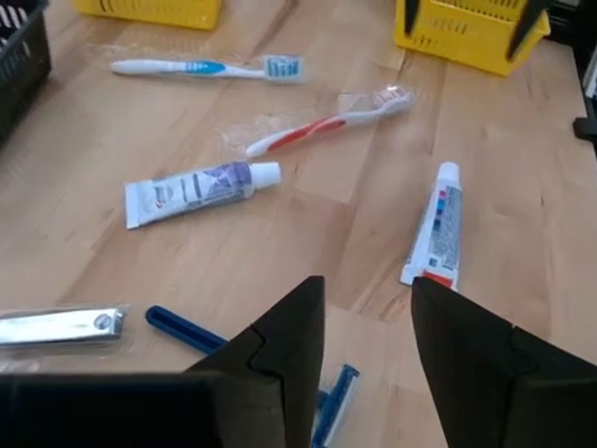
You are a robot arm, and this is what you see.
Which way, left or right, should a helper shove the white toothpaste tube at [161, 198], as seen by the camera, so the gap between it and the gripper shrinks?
right
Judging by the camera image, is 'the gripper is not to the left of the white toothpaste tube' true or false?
true
